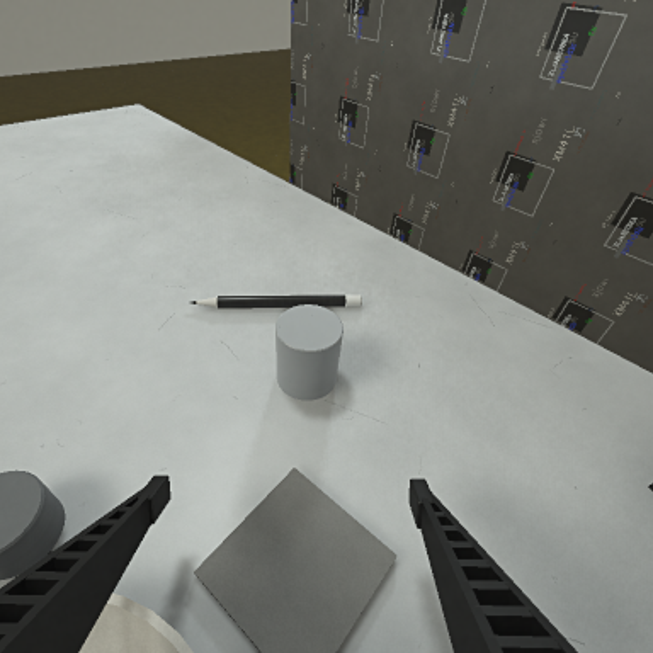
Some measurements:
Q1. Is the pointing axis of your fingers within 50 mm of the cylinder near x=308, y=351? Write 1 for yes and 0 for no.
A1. 1

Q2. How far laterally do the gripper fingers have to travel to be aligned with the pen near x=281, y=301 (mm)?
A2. left 21

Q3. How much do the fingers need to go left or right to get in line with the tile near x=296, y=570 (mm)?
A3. right 2

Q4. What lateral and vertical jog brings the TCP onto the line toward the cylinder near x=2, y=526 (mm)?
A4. left 112 / down 16

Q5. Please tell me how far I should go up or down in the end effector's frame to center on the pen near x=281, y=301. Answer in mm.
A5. up 55

